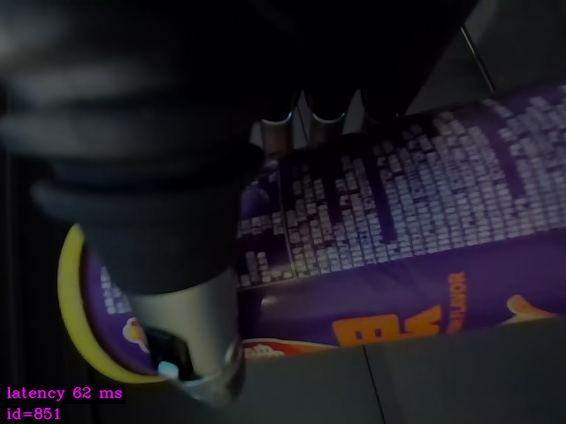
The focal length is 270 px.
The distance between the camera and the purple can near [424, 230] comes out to 7.9 centimetres.
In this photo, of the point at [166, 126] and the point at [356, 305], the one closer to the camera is the point at [166, 126].
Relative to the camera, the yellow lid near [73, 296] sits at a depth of 9.2 centimetres.
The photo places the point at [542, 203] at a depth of 7.4 centimetres.
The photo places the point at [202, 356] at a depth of 7.2 centimetres.
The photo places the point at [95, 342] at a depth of 9.3 centimetres.
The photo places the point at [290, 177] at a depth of 8.5 centimetres.
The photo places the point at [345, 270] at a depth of 8.2 centimetres.
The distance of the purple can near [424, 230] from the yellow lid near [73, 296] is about 11.5 centimetres.
